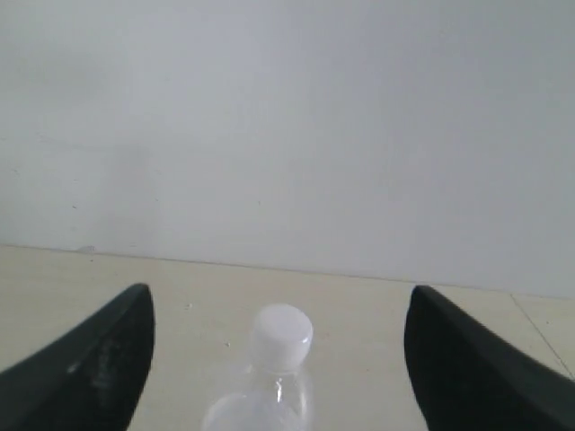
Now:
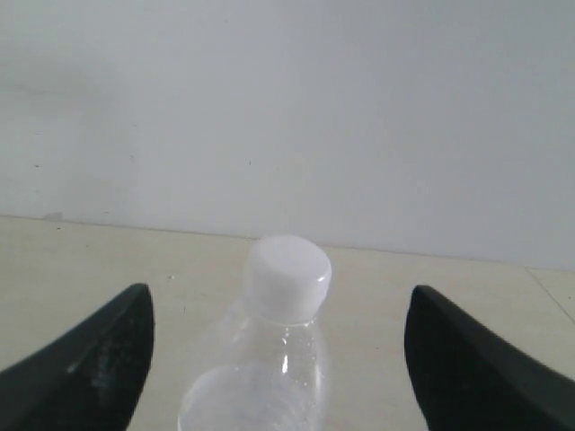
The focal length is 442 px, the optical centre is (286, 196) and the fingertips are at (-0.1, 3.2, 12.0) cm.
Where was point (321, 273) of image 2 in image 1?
[305, 336]
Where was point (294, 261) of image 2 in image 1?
[285, 327]
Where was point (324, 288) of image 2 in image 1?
[307, 347]
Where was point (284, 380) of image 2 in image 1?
[280, 406]
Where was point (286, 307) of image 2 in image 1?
[278, 361]
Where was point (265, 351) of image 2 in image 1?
[265, 384]
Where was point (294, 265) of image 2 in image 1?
[285, 330]
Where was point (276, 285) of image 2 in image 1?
[271, 345]
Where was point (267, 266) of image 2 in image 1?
[266, 331]
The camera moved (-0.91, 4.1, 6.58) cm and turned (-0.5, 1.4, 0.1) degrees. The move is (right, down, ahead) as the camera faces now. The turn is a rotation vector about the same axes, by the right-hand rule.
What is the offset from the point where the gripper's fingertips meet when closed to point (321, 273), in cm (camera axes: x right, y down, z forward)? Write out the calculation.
Same point in image 1: (305, 336)
Lens distortion: small
Without the rotation = (305, 336) rotated by (0.5, -1.4, -0.1) degrees = (294, 332)
Shift in y = 332 − 273 = 59 px
Pixels from centre = 332 − 196 = 136 px
Depth = (focal length × move down − pixels from centre × move ahead) / shift = (442 × 4.1 − 136 × 6.58) / 59 = (1812.2 − 894.88) / 59 = 917.32 / 59 = 15.5 cm
Right of the camera = (x − centre x) × depth / focal length = (321 − 286) × 15.5 / 442 = 1.2 cm
Down from the camera = (y − centre y) × depth / focal length = (273 − 196) × 15.5 / 442 = 2.7 cm
From the fingertips = (right, down, depth) − fingertips = (1.2, 2.7, 15.5) − (-0.1, 3.2, 12.0) = (1.3, -0.5, 3.5) cm
Would the fingertips close on that exact spot? no
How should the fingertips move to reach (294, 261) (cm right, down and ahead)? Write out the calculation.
Same point in image 1: (285, 327)
Lens distortion: small
Without the rotation = (285, 327) rotated by (0.5, -1.4, -0.1) degrees = (274, 323)
Shift in y = 323 − 261 = 62 px
Pixels from centre = 323 − 196 = 127 px
Depth = (focal length × move down − pixels from centre × move ahead) / shift = (442 × 4.1 − 127 × 6.58) / 62 = (1812.2 − 835.66) / 62 = 976.54 / 62 = 15.8 cm
Right of the camera = (x − centre x) × depth / focal length = (294 − 286) × 15.8 / 442 = 0.3 cm
Down from the camera = (y − centre y) × depth / focal length = (261 − 196) × 15.8 / 442 = 2.3 cm
From the fingertips = (right, down, depth) − fingertips = (0.3, 2.3, 15.8) − (-0.1, 3.2, 12.0) = (0.4, -0.9, 3.8) cm
Would the fingertips close on that exact spot? no
